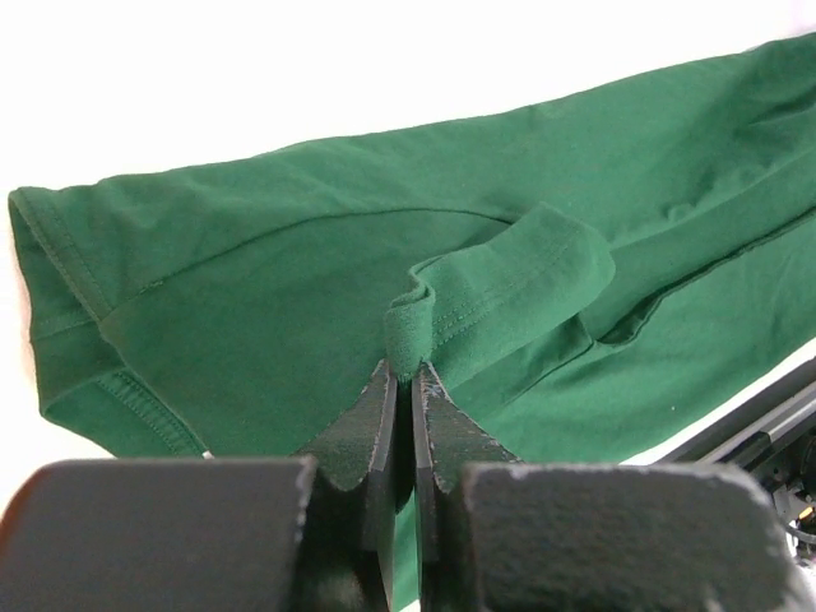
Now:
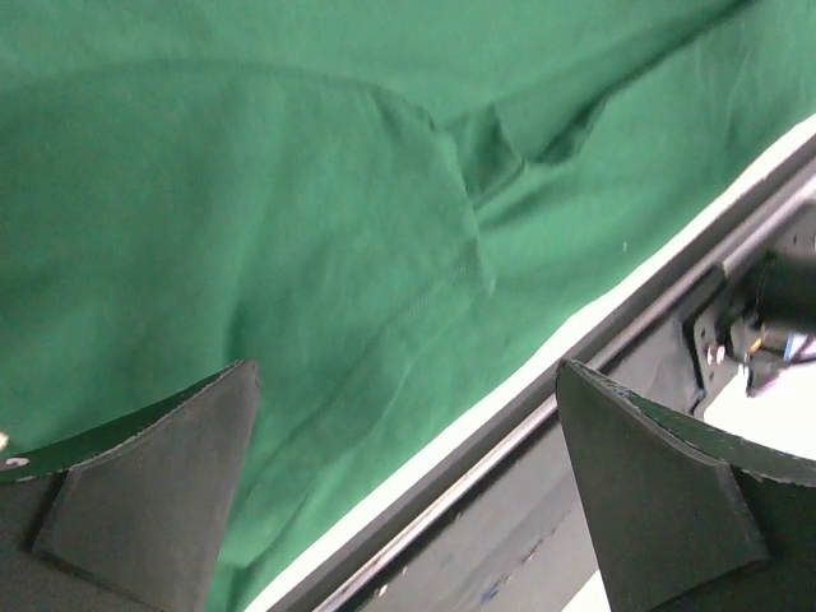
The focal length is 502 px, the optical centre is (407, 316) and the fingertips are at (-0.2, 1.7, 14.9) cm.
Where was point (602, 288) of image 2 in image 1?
[651, 442]
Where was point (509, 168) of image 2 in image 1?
[582, 345]
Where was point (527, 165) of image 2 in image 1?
[595, 343]
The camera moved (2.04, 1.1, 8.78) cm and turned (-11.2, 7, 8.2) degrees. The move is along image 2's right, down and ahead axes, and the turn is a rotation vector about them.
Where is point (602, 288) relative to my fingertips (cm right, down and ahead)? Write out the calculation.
In image 1: (651, 442)
Lens distortion: small, but there's too little parallax to triangulate reliably
Depth ~ 29.2 cm
Right of the camera = (x - centre x) * depth / focal length = (602 - 407) * 29.2 / 502 = 11.3 cm
Down from the camera = (y - centre y) * depth / focal length = (288 - 316) * 29.2 / 502 = -1.6 cm
Offset = (right, down, depth) - fingertips = (11.3, -1.6, 29.2) - (-0.2, 1.7, 14.9) = (11.5, -3.3, 14.3) cm
Between the fingers? no
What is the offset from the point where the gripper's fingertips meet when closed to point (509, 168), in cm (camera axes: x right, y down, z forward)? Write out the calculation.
In image 1: (582, 345)
Lens distortion: small
Corrected for the turn = (582, 345) rotated by (11.2, -7, -8.2) degrees = (513, 227)
Parallax in y = 227 - 168 = 59 px
Pixels from centre = 227 - 316 = -89 px
Depth = (focal length * move down - pixels from centre * move ahead) / parallax = (502 * 1.1 - (-89) * 8.78) / 59 = (552.2 - (-781.42)) / 59 = 1333.62 / 59 = 22.6 cm
Right of the camera = (x - centre x) * depth / focal length = (509 - 407) * 22.6 / 502 = 4.6 cm
Down from the camera = (y - centre y) * depth / focal length = (168 - 316) * 22.6 / 502 = -6.7 cm
Offset = (right, down, depth) - fingertips = (4.6, -6.7, 22.6) - (-0.2, 1.7, 14.9) = (4.8, -8.4, 7.7) cm
Between the fingers? no
